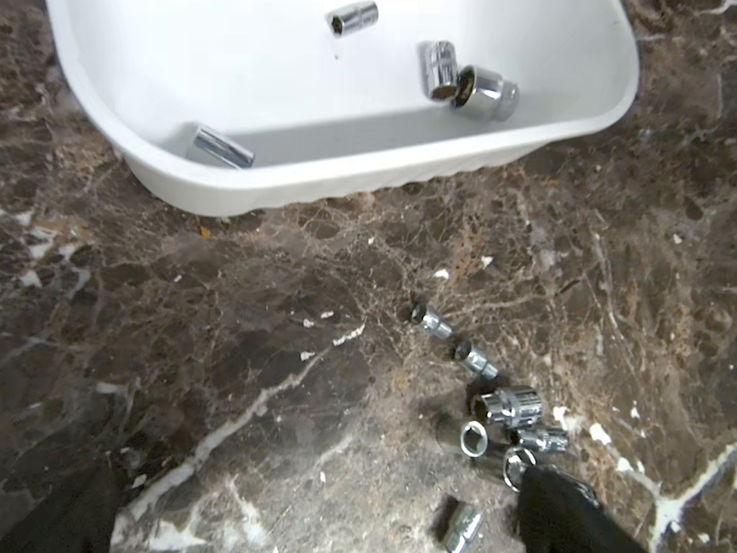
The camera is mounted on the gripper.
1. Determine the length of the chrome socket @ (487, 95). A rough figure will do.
33 mm
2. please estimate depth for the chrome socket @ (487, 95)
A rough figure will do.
224 mm
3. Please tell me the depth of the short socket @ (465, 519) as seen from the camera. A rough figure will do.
181 mm
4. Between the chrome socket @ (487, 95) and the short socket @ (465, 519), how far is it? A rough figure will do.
185 mm
